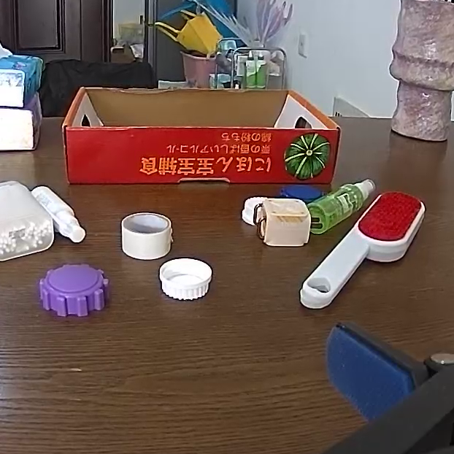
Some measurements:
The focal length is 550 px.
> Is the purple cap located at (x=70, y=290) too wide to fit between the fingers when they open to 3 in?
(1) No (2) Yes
(1)
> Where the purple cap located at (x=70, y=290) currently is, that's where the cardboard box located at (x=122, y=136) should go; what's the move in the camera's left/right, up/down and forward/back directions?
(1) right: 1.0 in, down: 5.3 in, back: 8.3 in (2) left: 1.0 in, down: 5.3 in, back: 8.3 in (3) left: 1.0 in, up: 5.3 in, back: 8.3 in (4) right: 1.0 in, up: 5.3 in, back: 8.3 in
(2)
